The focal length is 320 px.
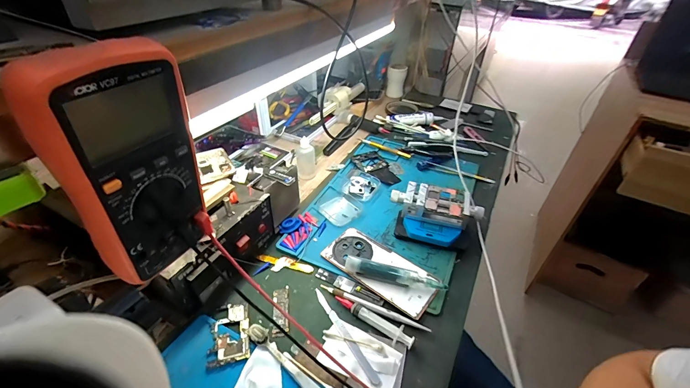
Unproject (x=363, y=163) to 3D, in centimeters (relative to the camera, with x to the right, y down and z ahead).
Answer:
(3.9, -6.3, 65.7)

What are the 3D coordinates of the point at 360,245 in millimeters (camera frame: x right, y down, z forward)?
(23, 78, 489)

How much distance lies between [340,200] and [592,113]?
1406mm

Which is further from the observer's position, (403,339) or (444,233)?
(444,233)

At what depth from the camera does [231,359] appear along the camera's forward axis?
1.159 feet

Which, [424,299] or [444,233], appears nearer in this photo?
[424,299]

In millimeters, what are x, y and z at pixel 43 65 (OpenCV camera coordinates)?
(-157, -67, 168)

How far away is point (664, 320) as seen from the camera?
1.124m

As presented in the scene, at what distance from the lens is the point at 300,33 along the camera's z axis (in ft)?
1.315

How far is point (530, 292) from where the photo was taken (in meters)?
1.323

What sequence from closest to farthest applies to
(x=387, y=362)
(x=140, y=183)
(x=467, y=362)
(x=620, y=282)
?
(x=140, y=183)
(x=387, y=362)
(x=467, y=362)
(x=620, y=282)

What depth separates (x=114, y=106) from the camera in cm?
19.5

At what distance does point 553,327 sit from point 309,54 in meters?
1.388

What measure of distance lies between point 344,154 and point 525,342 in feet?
3.725

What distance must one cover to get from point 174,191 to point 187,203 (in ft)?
0.072

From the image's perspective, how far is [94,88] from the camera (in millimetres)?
182

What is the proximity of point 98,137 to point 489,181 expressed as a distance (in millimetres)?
603

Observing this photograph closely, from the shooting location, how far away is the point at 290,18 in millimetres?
380

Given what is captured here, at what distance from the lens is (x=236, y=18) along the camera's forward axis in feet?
1.077

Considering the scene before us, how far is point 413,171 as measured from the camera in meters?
0.639

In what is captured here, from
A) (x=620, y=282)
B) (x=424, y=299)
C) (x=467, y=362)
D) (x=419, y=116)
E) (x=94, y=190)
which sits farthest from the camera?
(x=620, y=282)

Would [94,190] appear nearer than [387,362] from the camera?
Yes

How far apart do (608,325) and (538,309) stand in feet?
0.728
